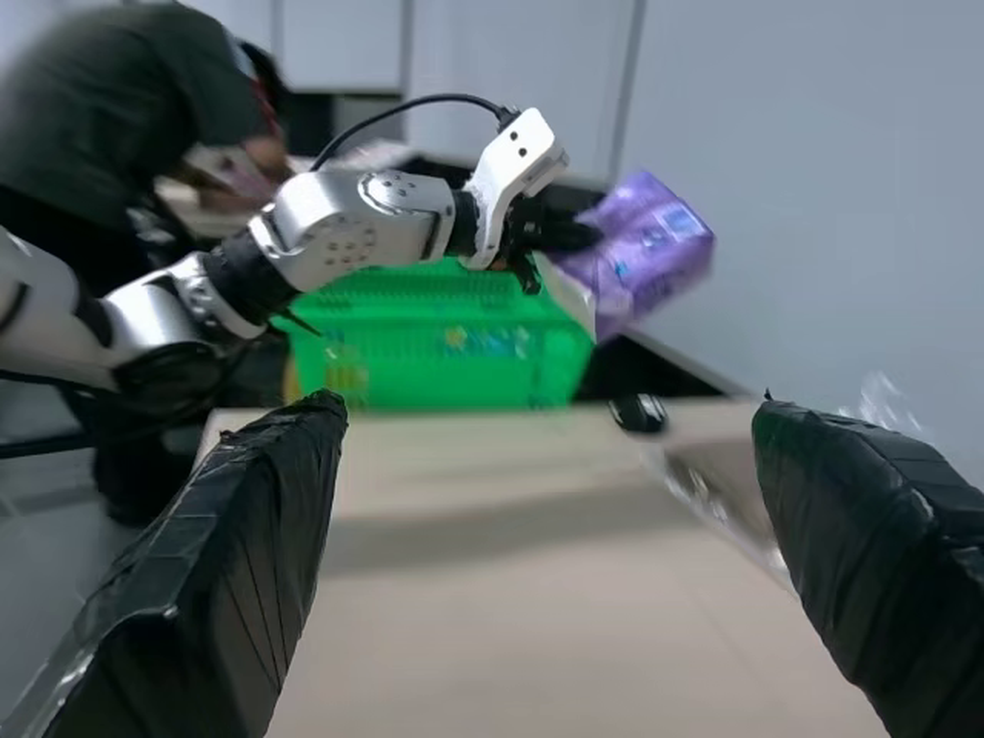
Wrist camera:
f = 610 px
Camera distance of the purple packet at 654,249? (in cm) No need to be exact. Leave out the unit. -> 43
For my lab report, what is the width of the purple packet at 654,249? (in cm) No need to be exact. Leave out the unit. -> 11
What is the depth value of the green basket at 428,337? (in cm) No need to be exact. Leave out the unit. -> 67
